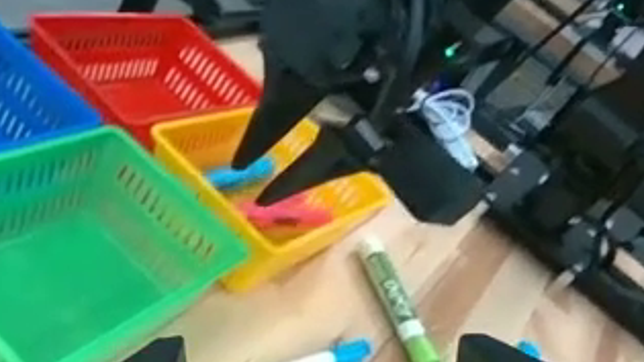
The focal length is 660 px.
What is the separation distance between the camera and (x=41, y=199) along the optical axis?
1.153 ft

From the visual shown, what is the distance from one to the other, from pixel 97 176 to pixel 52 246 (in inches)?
1.97

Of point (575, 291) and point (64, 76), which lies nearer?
point (64, 76)

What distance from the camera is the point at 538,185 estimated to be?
0.697 meters

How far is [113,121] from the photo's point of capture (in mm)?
396

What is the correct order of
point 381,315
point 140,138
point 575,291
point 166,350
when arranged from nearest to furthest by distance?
point 166,350 < point 140,138 < point 381,315 < point 575,291

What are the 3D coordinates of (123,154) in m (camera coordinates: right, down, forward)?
(-0.115, -0.015, 0.377)

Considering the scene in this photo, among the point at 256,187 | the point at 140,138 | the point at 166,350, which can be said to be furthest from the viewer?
the point at 256,187

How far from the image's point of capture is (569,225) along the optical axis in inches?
27.08

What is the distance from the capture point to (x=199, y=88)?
1.776 feet

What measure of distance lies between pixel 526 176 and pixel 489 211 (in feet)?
0.254

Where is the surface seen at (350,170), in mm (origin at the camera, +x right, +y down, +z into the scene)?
(15, -5, 376)

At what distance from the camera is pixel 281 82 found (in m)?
0.376

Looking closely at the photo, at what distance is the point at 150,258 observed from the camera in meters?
0.378

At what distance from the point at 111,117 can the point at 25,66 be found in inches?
2.30

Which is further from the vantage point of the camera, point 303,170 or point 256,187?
point 256,187

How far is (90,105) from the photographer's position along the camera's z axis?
401 mm

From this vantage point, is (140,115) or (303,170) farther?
(140,115)

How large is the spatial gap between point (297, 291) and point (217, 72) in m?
0.195

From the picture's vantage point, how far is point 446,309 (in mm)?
525

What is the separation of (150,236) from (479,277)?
32.5 centimetres

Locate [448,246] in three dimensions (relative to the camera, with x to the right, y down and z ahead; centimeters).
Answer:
(11.3, 6.0, 60.6)

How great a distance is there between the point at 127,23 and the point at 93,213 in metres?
0.175
